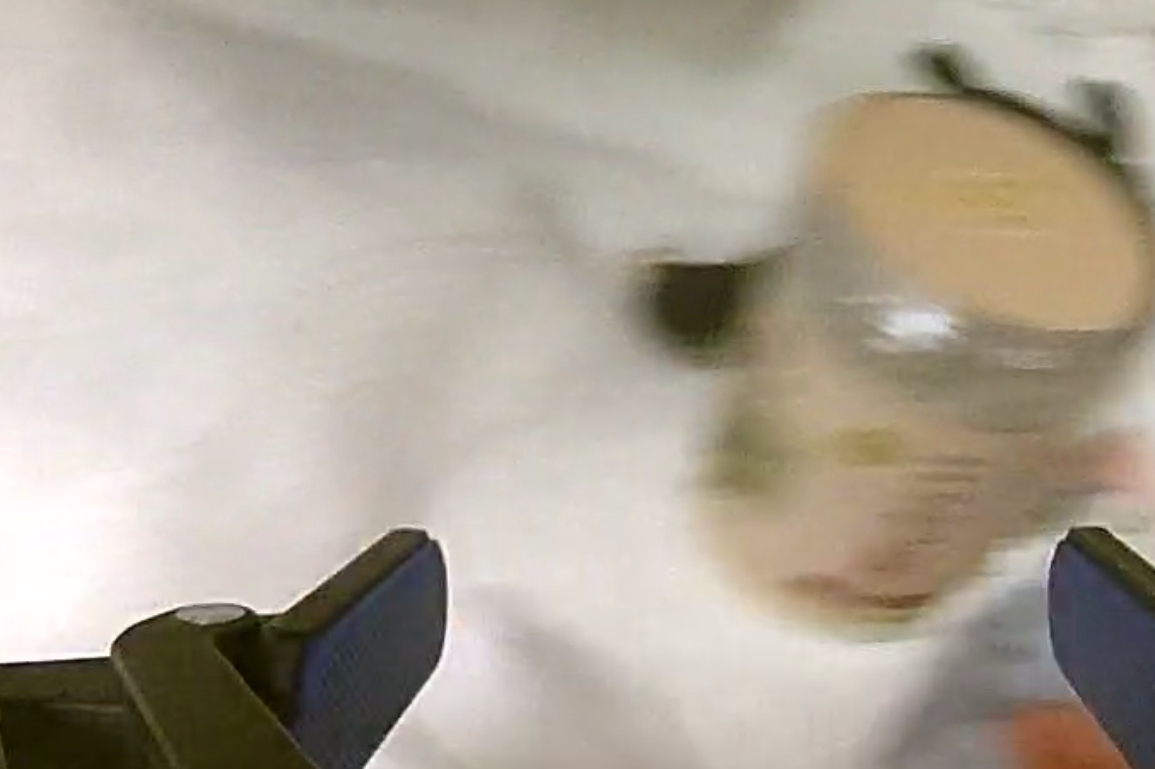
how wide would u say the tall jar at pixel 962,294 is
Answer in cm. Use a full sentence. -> To fit around the tall jar at pixel 962,294, the fingers should spread 7.4 centimetres.
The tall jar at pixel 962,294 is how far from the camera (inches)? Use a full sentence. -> From the viewpoint of this photo, the tall jar at pixel 962,294 is 8.7 inches away.
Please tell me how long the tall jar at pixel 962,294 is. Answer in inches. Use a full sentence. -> The true length of the tall jar at pixel 962,294, not its pixel size, is 4.7 inches.
